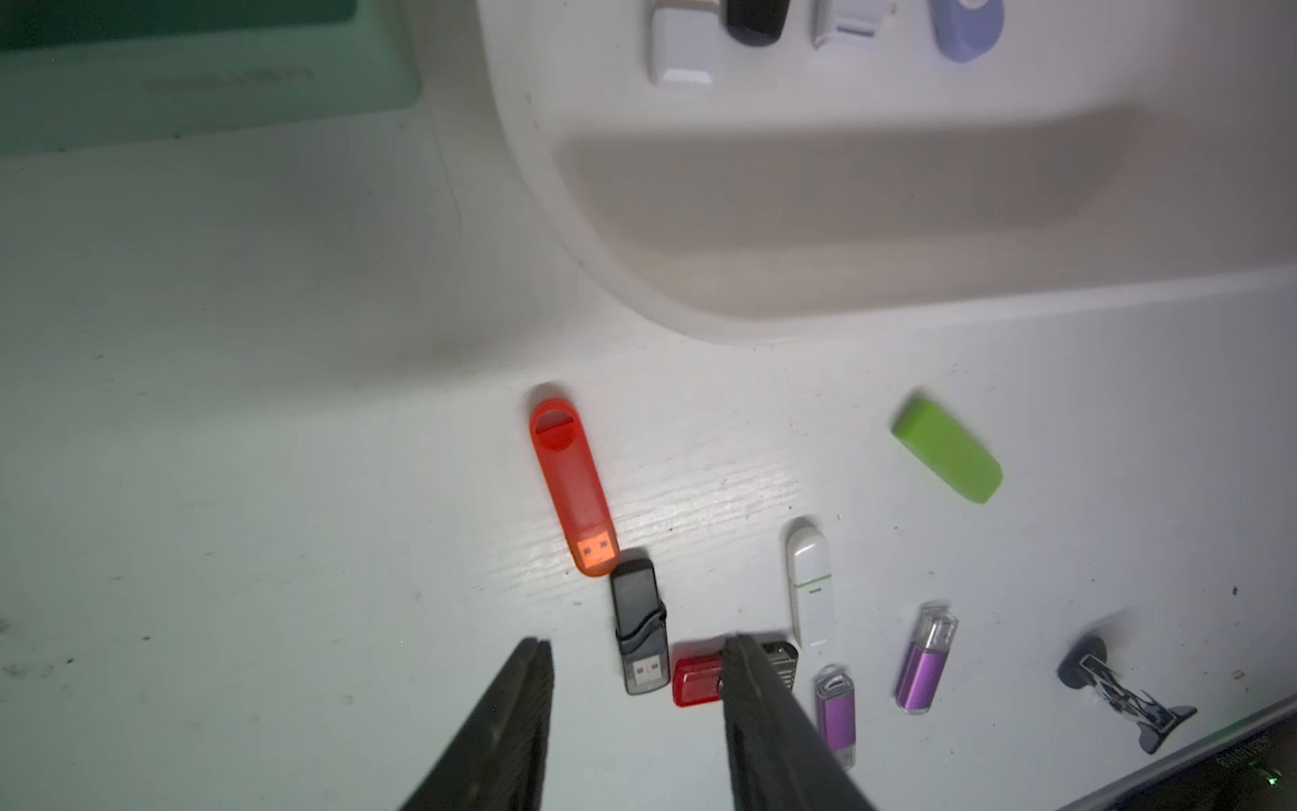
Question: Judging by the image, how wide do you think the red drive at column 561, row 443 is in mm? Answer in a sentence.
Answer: The real-world width of the red drive at column 561, row 443 is close to 17mm.

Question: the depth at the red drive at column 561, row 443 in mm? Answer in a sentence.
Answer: The z-distance from the camera to the red drive at column 561, row 443 is 149mm.

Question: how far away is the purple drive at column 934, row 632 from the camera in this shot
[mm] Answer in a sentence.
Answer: The z-distance from the camera to the purple drive at column 934, row 632 is 212mm.

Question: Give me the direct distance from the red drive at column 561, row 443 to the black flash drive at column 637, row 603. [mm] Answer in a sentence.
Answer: The red drive at column 561, row 443 and the black flash drive at column 637, row 603 sit about 68mm from each other.

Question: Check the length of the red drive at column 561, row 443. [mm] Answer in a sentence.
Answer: The actual length of the red drive at column 561, row 443 is close to 64mm.

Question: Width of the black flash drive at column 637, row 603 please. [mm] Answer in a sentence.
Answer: The width of the black flash drive at column 637, row 603 is 19mm.

